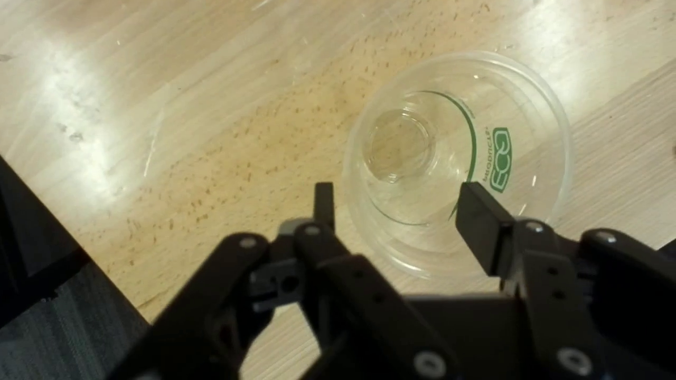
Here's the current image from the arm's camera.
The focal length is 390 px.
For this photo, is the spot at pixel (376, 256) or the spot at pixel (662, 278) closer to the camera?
spot at pixel (662, 278)
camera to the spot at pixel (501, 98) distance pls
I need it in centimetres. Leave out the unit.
26.2
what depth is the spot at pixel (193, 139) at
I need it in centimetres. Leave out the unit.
24.9
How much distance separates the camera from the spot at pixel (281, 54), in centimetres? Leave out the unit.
24.3
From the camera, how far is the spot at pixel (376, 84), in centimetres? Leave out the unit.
25.2
